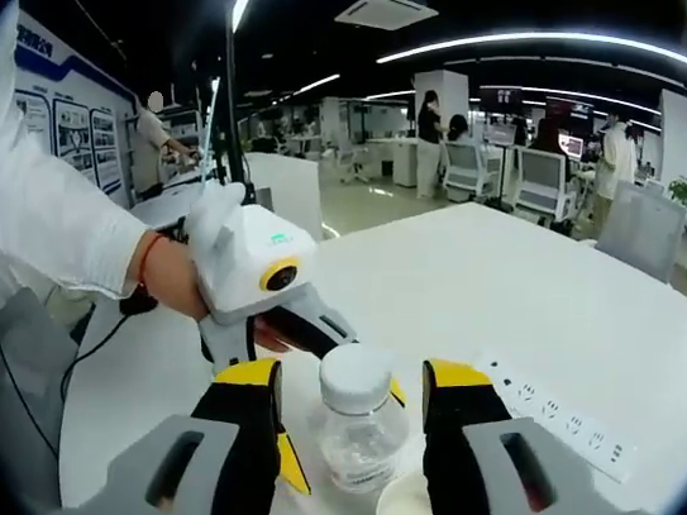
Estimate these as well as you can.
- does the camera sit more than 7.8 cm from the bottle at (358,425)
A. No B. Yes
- B. Yes
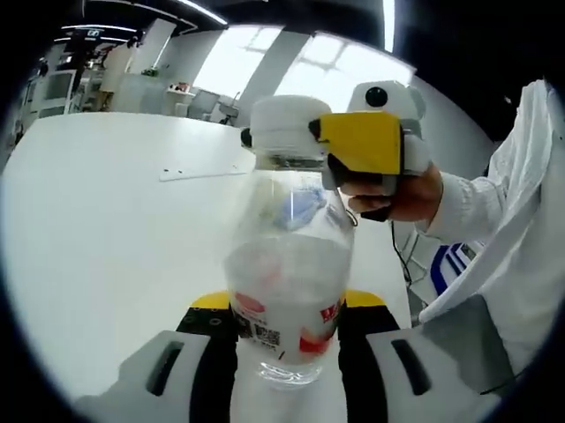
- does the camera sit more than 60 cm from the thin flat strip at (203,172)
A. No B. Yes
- A. No
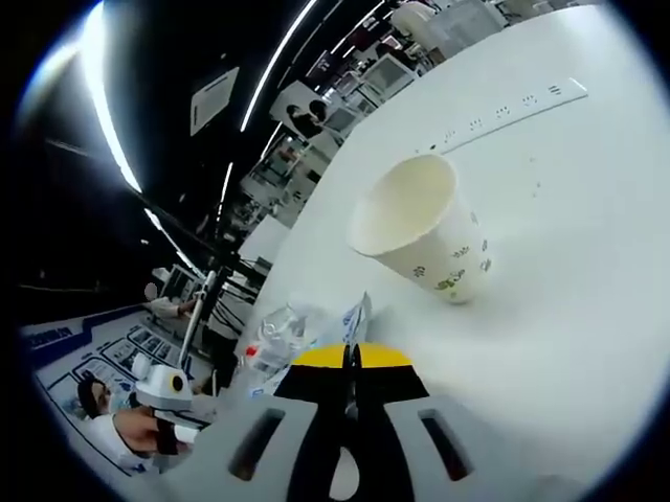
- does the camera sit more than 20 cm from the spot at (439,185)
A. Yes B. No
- B. No
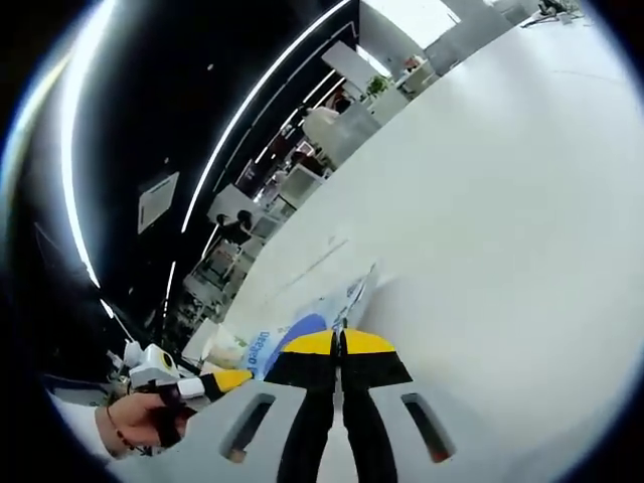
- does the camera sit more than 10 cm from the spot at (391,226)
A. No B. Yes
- B. Yes
